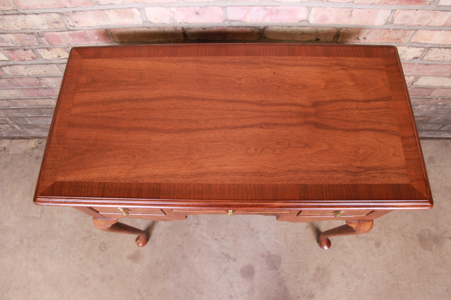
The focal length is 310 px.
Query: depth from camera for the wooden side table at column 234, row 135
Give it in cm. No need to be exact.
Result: About 72 cm
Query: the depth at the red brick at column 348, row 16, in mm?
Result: About 839 mm
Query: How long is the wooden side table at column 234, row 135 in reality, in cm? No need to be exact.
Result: About 86 cm
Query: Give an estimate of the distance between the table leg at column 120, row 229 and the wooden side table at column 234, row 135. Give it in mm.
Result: About 555 mm
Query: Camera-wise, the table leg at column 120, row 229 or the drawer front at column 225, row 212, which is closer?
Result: The drawer front
